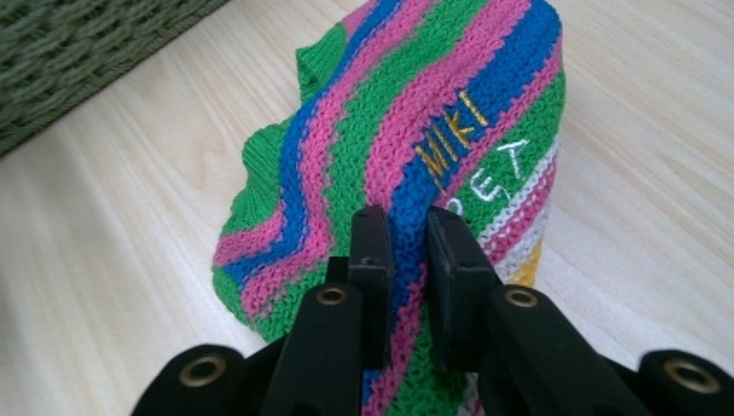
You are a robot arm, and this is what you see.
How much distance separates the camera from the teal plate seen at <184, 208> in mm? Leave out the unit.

teal plate not visible

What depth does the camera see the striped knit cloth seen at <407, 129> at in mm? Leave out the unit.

106

